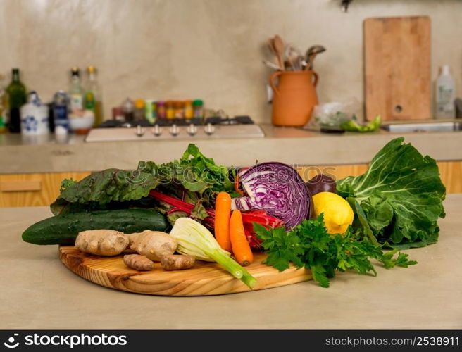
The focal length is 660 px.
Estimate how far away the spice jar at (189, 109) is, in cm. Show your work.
Edge pixels: (189, 100), (189, 118)
Physical size ≈ 9.7 cm
Size in the image = 118 − 100 = 18 px
Distance = focal length × physical size / size in the image = 660 × 9.7 / 18 = 355.7 cm
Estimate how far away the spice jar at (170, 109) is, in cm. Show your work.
Edge pixels: (170, 100), (170, 119)
Physical size ≈ 9.8 cm
Size in the image = 119 − 100 = 19 px
Distance = focal length × physical size / size in the image = 660 × 9.8 / 19 = 340.4 cm
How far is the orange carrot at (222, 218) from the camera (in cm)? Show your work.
Edge pixels: (222, 192), (223, 249)
Physical size ≈ 10.4 cm
Size in the image = √((223 − 222)² + (249 − 192)²) = 57 px
Distance = focal length × physical size / size in the image = 660 × 10.4 / 57 = 120.4 cm
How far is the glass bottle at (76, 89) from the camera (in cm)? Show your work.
Edge pixels: (76, 67), (76, 112)
Physical size ≈ 22.7 cm
Size in the image = 112 − 67 = 45 px
Distance = focal length × physical size / size in the image = 660 × 22.7 / 45 = 332.9 cm
